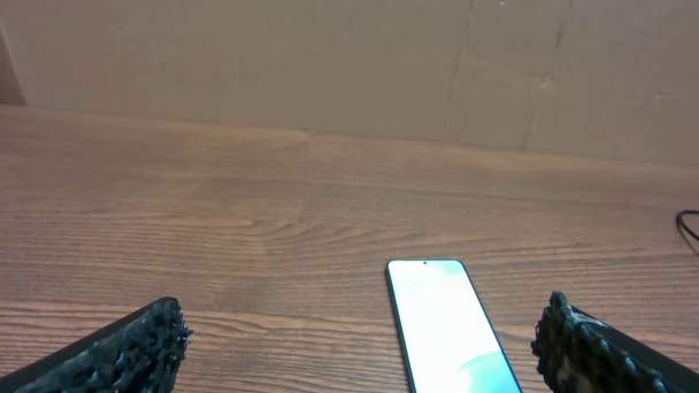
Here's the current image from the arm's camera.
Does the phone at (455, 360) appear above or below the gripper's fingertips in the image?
Below
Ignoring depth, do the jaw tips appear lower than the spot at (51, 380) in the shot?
No
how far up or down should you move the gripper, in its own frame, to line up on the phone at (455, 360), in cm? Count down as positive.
15.9
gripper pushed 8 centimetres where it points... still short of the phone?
Yes
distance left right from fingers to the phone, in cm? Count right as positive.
6.4
